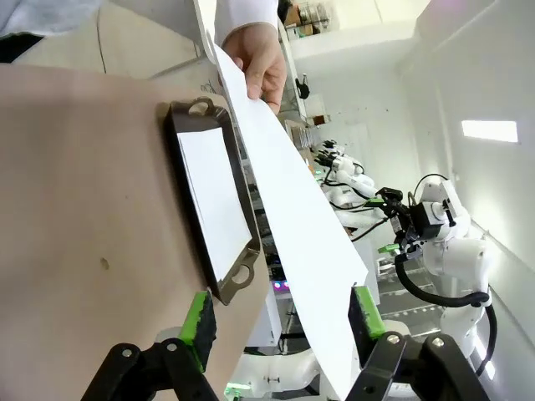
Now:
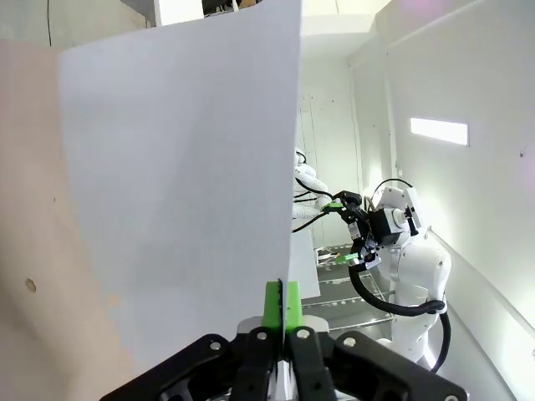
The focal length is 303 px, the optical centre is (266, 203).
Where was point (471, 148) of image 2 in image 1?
[521, 145]
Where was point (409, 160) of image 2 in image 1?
[464, 165]
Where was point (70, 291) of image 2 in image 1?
[138, 272]
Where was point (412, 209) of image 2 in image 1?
[448, 200]
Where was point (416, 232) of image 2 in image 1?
[454, 223]
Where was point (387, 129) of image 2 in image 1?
[441, 135]
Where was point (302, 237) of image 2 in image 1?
[361, 246]
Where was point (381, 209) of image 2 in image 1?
[421, 202]
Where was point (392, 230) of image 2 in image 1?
[431, 222]
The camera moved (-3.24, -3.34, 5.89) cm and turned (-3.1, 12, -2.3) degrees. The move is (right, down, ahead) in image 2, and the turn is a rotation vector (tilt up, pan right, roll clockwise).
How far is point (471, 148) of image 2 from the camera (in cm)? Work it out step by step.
Same point in image 1: (521, 145)
Lens distortion: too large to triangulate
Estimated depth ≈ 203.0 cm
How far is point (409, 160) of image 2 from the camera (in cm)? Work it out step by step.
Same point in image 1: (464, 165)
Lens distortion: too large to triangulate
Estimated depth ≈ 322.4 cm
